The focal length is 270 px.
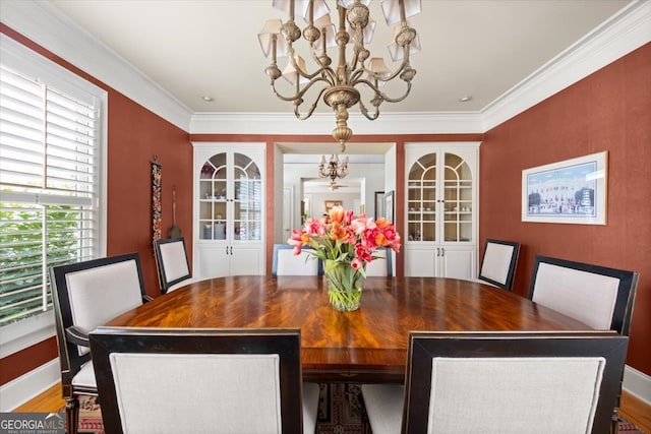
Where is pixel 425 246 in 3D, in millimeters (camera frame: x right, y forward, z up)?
(1325, 3604, -390)

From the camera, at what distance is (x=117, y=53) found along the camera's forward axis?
2238mm

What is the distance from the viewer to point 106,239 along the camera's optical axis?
2.23 metres

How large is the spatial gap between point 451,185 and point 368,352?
3236mm

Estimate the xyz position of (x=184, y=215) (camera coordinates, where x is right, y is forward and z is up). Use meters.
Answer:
(-1.82, 3.52, 0.01)

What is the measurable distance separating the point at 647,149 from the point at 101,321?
3.30m

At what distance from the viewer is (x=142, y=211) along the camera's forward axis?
271 centimetres

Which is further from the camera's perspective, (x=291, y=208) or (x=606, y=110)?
(x=291, y=208)

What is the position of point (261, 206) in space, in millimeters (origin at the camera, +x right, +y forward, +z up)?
(-855, 3664, 137)

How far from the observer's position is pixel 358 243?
4.01 ft

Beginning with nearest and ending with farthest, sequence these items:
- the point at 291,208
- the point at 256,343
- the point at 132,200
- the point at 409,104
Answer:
the point at 256,343 → the point at 132,200 → the point at 409,104 → the point at 291,208

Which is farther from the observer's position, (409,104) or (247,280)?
(409,104)

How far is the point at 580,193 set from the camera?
84.7 inches

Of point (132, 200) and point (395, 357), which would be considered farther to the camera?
point (132, 200)

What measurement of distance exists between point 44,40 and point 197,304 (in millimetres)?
2013

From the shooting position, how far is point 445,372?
574mm

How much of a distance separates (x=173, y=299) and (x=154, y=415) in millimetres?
1013

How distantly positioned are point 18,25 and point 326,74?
1.87m

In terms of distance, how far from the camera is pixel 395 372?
0.90 m

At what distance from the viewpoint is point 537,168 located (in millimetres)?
2596

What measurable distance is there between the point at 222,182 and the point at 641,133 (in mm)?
3978

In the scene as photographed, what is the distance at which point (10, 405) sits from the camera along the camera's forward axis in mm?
1604

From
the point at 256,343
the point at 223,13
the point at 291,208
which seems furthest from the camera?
the point at 291,208
